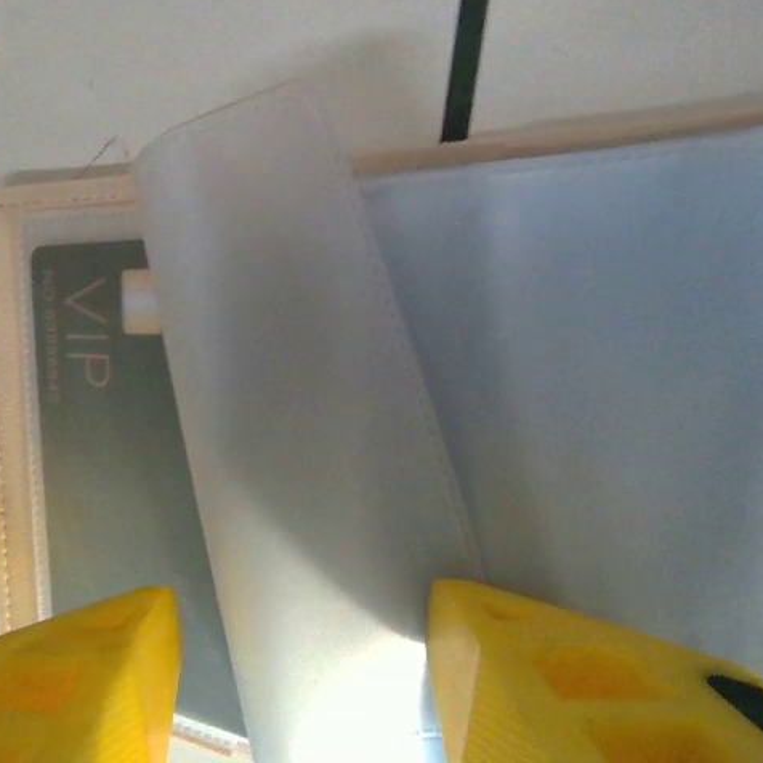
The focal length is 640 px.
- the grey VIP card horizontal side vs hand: left
